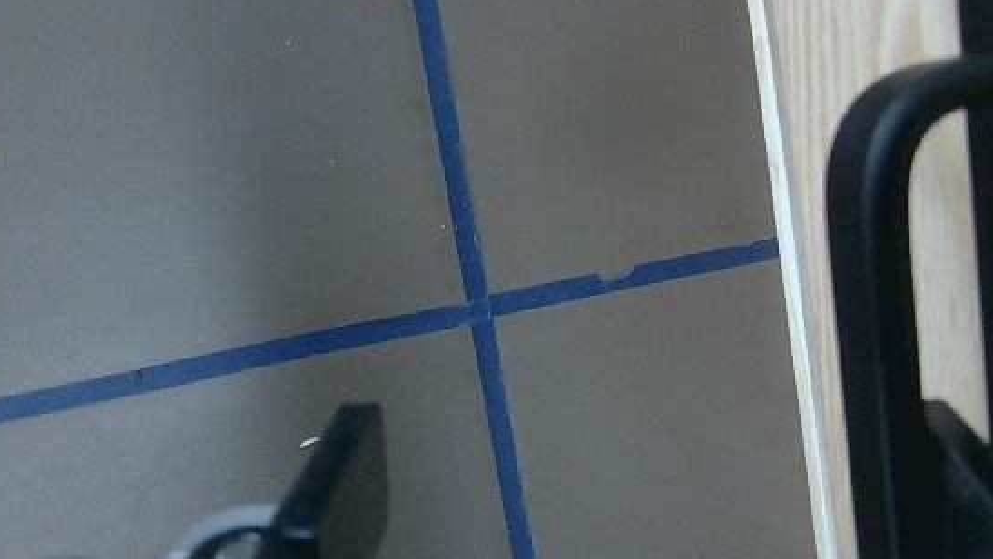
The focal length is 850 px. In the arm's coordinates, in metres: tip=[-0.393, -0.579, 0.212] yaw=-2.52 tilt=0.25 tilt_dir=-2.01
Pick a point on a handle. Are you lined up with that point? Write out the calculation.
Handle: pixel (879, 391)
Where the gripper would land: (506, 274)
Offset right in the picture ≈ 0.027 m
Offset up in the picture ≈ 0.016 m (as if seen from straight overhead; perspective puts the point's pixel below the landing spot)
Picture right, in the arm's axes = (cos(yaw), sin(yaw)) = (cos(-2.52), sin(-2.52)) = (-0.813, -0.582)
Picture up, in the arm's axes = (-sin(yaw), cos(yaw)) = (0.582, -0.813)
Move = offset right × picture right + offset up × picture up = 0.027 × (-0.813, -0.582) + 0.016 × (0.582, -0.813) = (-0.013, -0.029) m
New position = tip + move = (-0.393, -0.579) + (-0.013, -0.029) = (-0.406, -0.608) m
Length of the move = √((-0.013)² + (-0.029)²) = 0.032 m
Lined up (within 0.02 m)? 0.032 ≥ 0.02, so no
